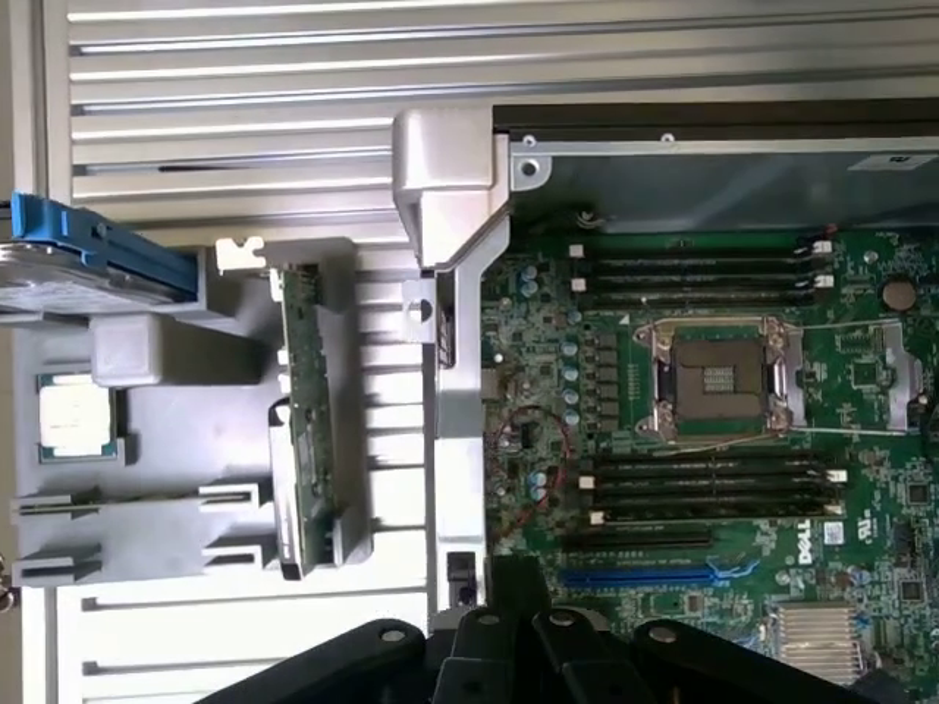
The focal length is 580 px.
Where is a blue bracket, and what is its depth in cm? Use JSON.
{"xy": [77, 231], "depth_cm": 22.7}
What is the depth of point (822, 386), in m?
0.351
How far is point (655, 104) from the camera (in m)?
0.205
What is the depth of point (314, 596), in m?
0.363
